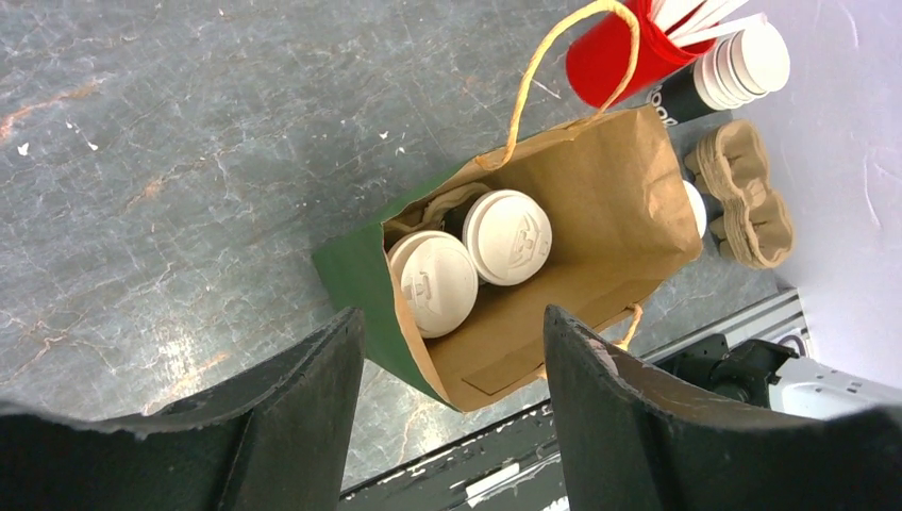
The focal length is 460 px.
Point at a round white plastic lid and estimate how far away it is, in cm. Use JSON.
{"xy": [439, 281], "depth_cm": 37.5}
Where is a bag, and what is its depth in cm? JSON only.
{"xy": [596, 167], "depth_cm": 37.0}
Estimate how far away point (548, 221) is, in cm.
43.5
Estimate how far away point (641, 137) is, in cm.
32.5
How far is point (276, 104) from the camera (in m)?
0.471
